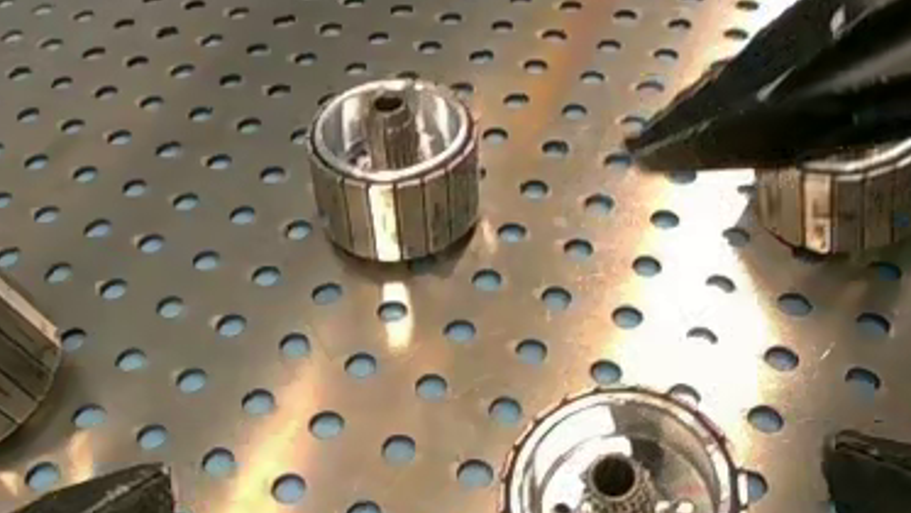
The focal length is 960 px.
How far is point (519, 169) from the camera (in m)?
0.228
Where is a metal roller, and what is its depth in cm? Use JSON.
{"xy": [391, 147], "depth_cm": 20.0}
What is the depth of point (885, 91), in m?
0.098
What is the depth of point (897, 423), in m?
0.175
